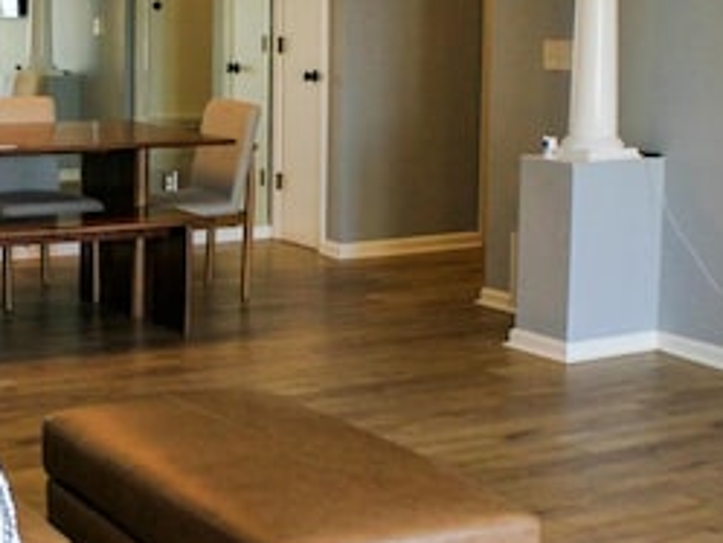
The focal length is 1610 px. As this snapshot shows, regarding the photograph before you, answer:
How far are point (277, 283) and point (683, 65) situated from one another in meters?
2.47

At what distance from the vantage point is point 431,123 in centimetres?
925

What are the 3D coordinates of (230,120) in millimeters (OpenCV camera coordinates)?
(-606, -703, 7464)

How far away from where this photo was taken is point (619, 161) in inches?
262

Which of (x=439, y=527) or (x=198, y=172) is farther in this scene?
(x=198, y=172)

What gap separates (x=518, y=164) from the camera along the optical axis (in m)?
7.40

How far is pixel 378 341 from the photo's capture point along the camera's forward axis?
22.6 ft

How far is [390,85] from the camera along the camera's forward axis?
9.08 metres

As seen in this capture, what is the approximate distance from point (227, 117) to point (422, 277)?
1.54m

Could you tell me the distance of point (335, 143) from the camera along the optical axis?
9034 mm

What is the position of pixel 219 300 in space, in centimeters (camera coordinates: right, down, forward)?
(-68, 14, 770)

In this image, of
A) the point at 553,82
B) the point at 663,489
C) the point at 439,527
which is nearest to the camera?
the point at 439,527

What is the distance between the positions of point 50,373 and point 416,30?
3.81 metres

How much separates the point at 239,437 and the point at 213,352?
312 centimetres

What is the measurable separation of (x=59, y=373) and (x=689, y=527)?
2.55 metres

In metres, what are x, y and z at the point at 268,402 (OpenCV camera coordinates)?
(-0.22, 0.31, 3.81)

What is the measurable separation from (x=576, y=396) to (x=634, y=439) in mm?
585

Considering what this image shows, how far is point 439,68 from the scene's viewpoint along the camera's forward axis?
923 centimetres

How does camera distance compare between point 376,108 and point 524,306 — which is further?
point 376,108

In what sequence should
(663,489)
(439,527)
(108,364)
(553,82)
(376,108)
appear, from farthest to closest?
(376,108)
(553,82)
(108,364)
(663,489)
(439,527)

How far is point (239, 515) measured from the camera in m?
3.01

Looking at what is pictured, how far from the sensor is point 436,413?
5.71 meters

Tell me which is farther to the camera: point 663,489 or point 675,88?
point 675,88
